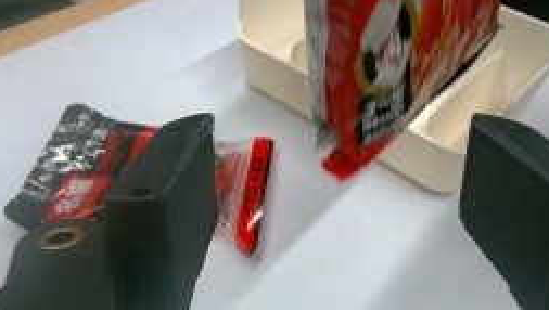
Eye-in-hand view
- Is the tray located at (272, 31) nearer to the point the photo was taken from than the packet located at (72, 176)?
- No.
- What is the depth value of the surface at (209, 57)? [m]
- Maybe 0.458 m.
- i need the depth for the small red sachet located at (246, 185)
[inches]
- About 12.6 in from the camera.
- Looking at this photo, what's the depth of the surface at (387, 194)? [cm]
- The depth is 33.7 cm.
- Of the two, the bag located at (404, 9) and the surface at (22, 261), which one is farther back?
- It would be the bag located at (404, 9).
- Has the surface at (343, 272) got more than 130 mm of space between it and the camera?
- Yes.
